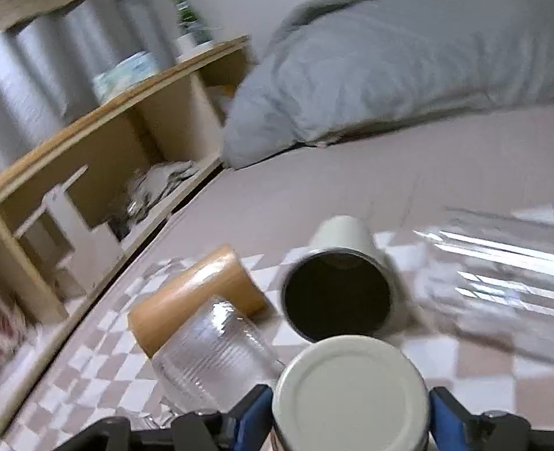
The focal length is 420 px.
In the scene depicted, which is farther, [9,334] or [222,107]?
[222,107]

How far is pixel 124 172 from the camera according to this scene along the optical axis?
3.963 feet

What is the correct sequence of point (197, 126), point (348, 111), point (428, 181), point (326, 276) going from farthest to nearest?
point (197, 126)
point (348, 111)
point (428, 181)
point (326, 276)

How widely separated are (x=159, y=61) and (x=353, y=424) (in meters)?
1.589

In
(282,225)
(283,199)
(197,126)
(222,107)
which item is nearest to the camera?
(282,225)

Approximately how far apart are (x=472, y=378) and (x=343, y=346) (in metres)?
0.153

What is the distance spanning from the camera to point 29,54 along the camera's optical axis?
104.4 cm

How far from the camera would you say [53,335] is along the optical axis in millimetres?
699

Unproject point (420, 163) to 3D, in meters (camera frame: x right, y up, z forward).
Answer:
(0.250, 0.115, 0.725)

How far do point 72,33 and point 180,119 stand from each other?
0.505 metres

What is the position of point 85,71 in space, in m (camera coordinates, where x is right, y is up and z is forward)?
(-0.636, 0.511, 1.238)

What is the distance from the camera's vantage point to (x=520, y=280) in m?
0.213

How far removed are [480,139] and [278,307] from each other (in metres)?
0.535

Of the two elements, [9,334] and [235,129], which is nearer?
[9,334]

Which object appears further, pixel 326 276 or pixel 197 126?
pixel 197 126

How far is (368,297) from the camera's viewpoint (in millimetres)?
308

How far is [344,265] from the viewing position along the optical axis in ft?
1.000

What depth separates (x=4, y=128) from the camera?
37.39 inches

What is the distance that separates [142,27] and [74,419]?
141.1 centimetres

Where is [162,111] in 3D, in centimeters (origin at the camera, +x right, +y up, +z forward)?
(-35.6, 35.1, 125.2)

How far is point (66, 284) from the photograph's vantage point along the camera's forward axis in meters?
0.770

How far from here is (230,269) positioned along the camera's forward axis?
382 mm

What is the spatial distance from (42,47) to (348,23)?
88.1cm
